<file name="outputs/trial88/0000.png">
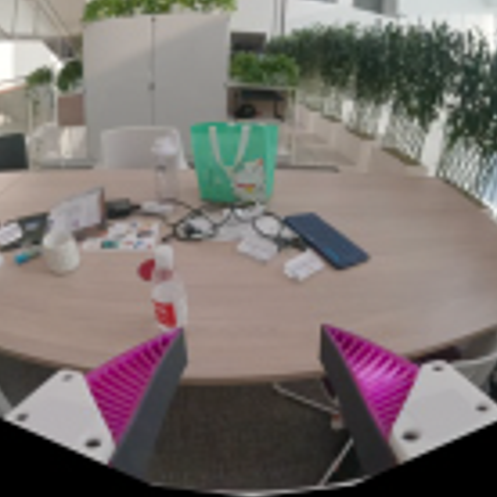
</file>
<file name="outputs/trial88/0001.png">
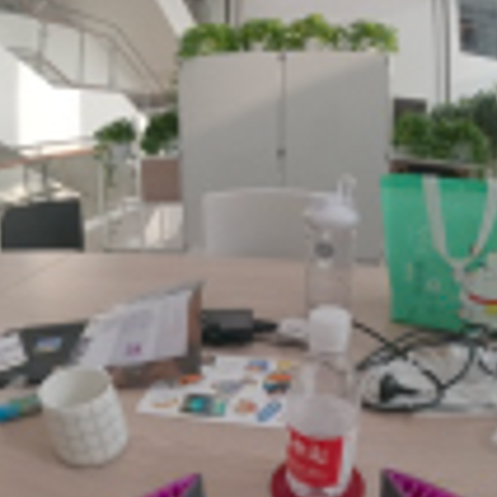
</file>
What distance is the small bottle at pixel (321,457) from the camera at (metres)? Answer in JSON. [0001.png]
{"value_m": 0.28}

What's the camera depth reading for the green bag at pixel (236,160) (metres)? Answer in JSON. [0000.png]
{"value_m": 0.93}

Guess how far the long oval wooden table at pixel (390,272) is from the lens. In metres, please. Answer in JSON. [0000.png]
{"value_m": 0.75}

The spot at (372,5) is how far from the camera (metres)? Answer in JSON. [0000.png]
{"value_m": 4.67}

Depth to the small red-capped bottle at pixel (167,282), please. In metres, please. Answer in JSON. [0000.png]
{"value_m": 0.50}

